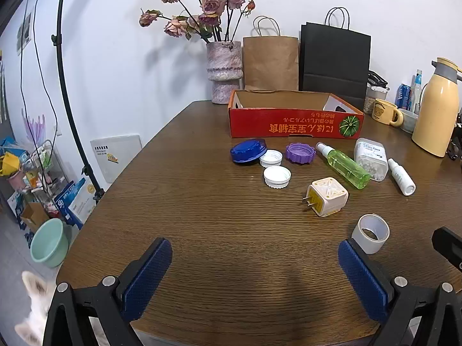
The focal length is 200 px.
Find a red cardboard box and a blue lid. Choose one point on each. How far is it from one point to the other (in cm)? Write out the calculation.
Red cardboard box: pixel (296, 123), depth ~ 42.0 cm
Blue lid: pixel (248, 151), depth ~ 33.1 cm
Offset across the image ~ 12.9 cm
Depth offset = 42.0 - 33.1 = 8.9 cm
Distance = sqrt(offset across the image**2 + depth offset**2) = sqrt(12.9**2 + 8.9**2) = 15.7 cm
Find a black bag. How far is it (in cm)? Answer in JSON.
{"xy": [334, 62], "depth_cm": 56.0}
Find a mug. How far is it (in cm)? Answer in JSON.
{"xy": [385, 112], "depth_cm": 56.8}
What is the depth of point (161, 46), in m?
0.617
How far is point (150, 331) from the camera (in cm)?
12.6
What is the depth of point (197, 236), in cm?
22.4
